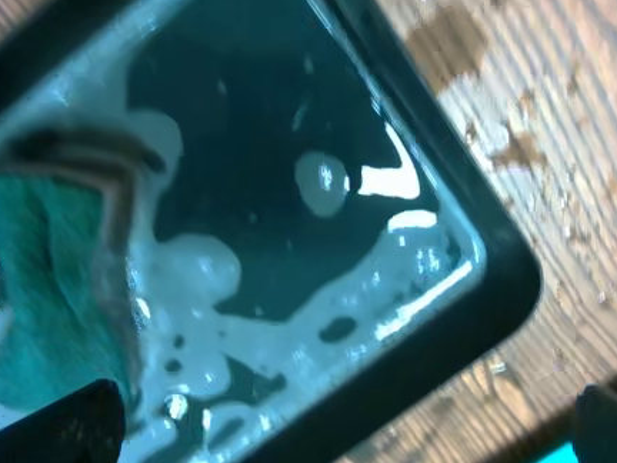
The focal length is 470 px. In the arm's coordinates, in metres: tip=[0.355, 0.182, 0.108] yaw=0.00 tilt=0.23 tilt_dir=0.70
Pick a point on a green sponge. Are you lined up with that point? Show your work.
Green sponge: pixel (47, 292)
Spot straight below the gripper: (302, 242)
Error right in the image ≈ -0.097 m
Error up in the image ≈ -0.011 m
Image right, in the arm's axes = (cos(yaw), sin(yaw)) = (cos(0.00), sin(0.00)) = (1.000, 0.000)
Image up, in the arm's axes = (-sin(yaw), cos(yaw)) = (0.000, 1.000)
Move = error right · image right + error up · image up = -0.097 · (1.000, 0.000) + (-0.011) · (0.000, 1.000) = (-0.097, -0.011) m
Goal = tip + move = (0.355, 0.182) + (-0.097, -0.011) = (0.258, 0.171) m
Length of the move = √((-0.097)² + (-0.011)²) = 0.098 m
Lined up (within 0.02 m)? 0.098 ≥ 0.02, so no
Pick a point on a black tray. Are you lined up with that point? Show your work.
Black tray: pixel (317, 197)
Spot straight below the gripper: (302, 242)
Error right in the image ≈ 0.007 m
Error up in the image ≈ 0.020 m
Image right, in the arm's axes = (cos(yaw), sin(yaw)) = (cos(0.00), sin(0.00)) = (1.000, 0.000)
Image up, in the arm's axes = (-sin(yaw), cos(yaw)) = (0.000, 1.000)
Move = error right · image right + error up · image up = 0.007 · (1.000, 0.000) + 0.020 · (0.000, 1.000) = (0.007, 0.020) m
Goal = tip + move = (0.355, 0.182) + (0.007, 0.020) = (0.362, 0.202) m
Length of the move = √(0.007² + 0.020²) = 0.021 m
Lined up (within 0.02 m)? 0.021 ≥ 0.02, so no
